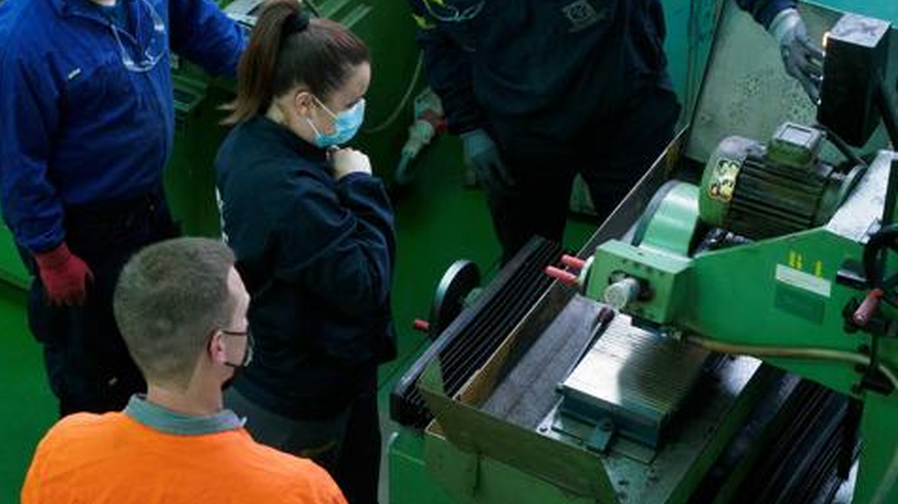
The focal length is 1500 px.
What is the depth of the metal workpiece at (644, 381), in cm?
219.1
